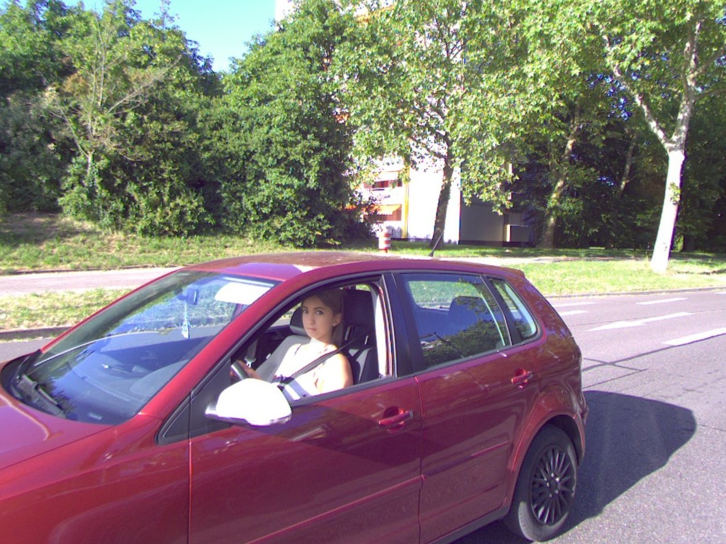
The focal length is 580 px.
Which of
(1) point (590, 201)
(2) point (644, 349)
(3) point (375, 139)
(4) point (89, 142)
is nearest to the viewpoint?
(2) point (644, 349)

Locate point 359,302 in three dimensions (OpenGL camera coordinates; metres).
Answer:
(-0.03, -0.20, -3.99)

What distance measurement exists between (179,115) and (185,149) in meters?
2.87

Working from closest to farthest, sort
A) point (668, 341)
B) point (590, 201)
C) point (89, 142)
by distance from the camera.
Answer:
point (668, 341) → point (89, 142) → point (590, 201)

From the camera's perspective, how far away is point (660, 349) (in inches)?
347

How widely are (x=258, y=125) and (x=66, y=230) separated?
8320 millimetres

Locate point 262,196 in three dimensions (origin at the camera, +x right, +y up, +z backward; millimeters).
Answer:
(-3783, 2710, -21331)

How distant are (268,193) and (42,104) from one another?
835 cm

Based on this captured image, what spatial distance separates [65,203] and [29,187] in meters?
1.44

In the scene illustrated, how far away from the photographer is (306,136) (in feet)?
75.4

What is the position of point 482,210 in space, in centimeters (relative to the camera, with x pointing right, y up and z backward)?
(965, 487, -4747)

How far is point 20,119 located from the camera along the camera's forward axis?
18.6 m

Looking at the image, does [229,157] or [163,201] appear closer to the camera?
[163,201]

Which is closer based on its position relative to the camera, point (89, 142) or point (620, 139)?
point (89, 142)

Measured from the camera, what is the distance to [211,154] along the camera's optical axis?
70.3ft

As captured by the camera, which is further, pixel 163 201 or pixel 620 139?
pixel 620 139

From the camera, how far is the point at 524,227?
5147 cm

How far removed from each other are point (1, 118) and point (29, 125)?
0.87 metres

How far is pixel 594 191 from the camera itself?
4150 cm

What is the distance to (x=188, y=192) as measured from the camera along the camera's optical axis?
20.8m

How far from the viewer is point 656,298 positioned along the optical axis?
16.5m

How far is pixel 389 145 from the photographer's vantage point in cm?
2138

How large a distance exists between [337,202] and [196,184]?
6.39m
